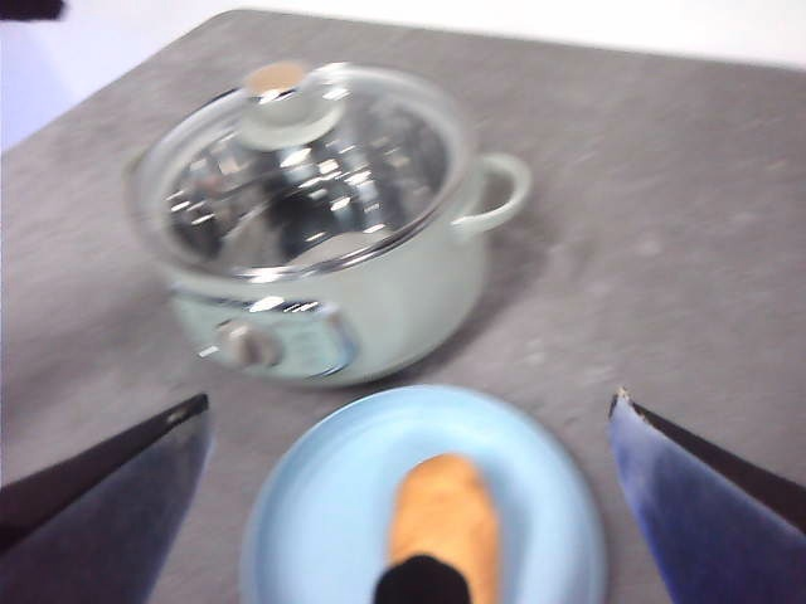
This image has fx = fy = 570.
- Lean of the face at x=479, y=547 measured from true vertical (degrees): 47 degrees
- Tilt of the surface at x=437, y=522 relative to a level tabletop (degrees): 6 degrees
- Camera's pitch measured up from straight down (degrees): 41 degrees
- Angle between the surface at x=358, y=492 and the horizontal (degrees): 3 degrees
